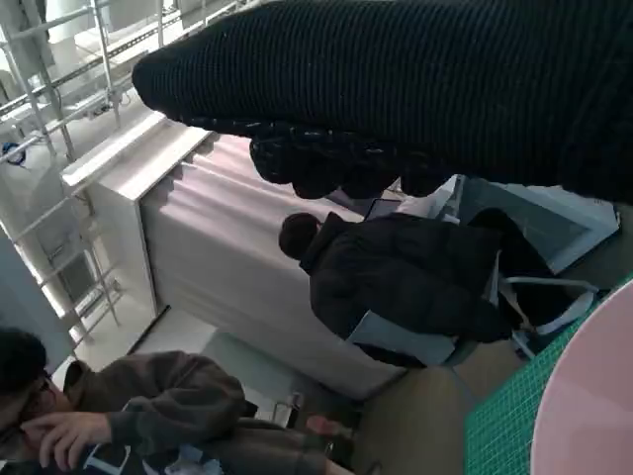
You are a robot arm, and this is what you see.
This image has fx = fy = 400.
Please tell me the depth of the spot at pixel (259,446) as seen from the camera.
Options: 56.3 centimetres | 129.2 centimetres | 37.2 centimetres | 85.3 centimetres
85.3 centimetres
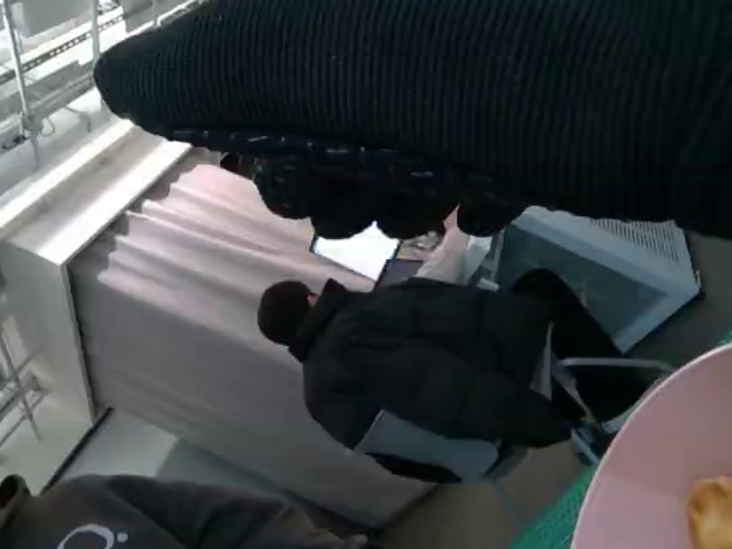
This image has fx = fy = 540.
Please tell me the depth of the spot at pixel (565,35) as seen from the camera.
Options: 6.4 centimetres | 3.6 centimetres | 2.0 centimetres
6.4 centimetres
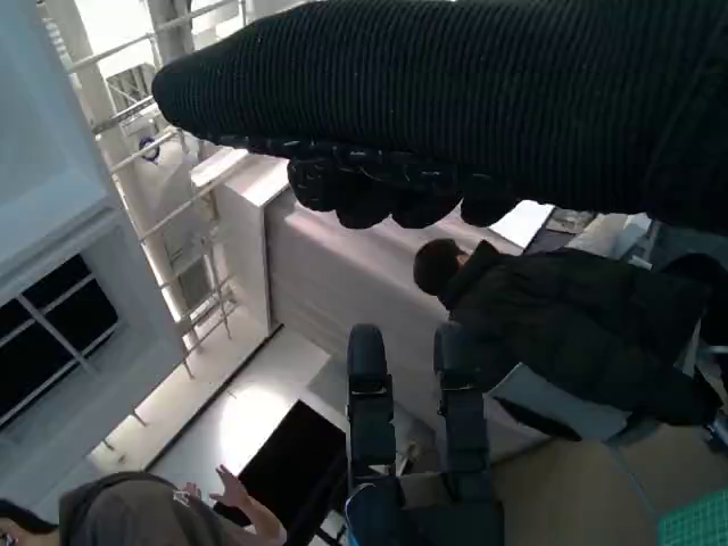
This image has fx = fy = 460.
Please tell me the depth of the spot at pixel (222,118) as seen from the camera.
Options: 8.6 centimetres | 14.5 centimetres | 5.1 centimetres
8.6 centimetres
